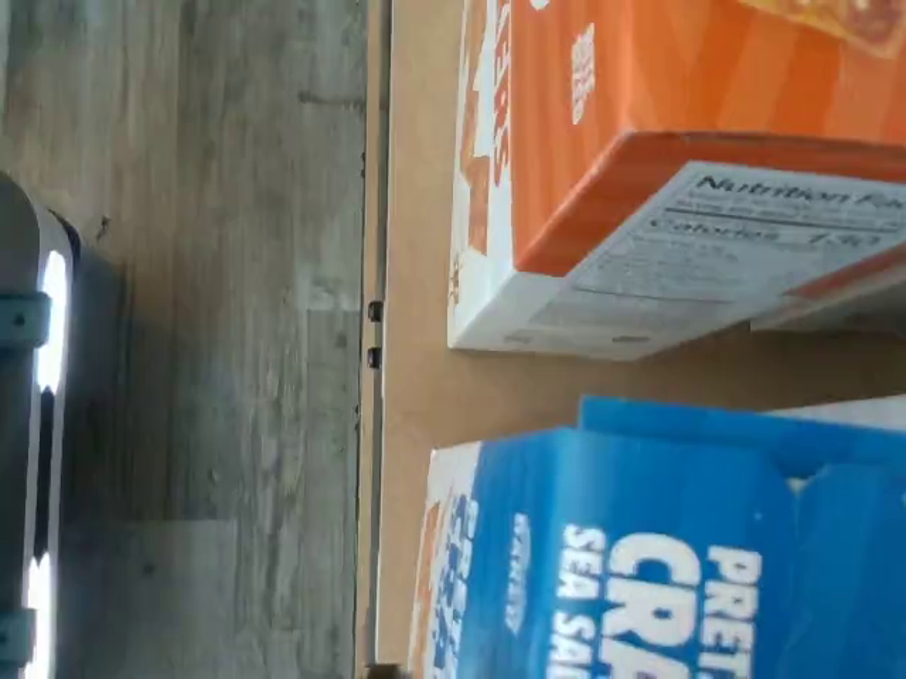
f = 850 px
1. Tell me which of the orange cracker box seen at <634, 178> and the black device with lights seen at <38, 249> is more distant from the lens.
black device with lights
